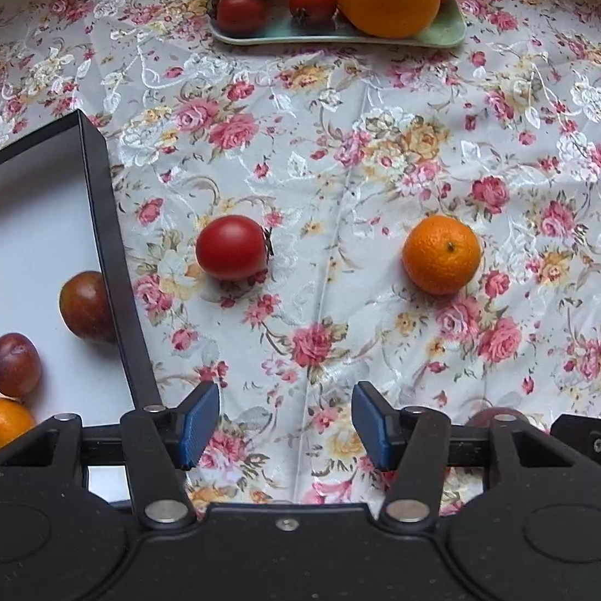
Prompt: With the gripper opened to 2 in, will the tomato located at (231, 245) fit between the fingers? Return a boolean.
Response: true

Prompt: From the camera, how far is the mandarin located at (442, 250)? Roughly is fine.
Response: Around 7 in.

Prompt: Please compute the straight-line distance between the mandarin located at (442, 250) and the tomato located at (231, 245). Roughly is fine.
Response: I'd say 4 in.

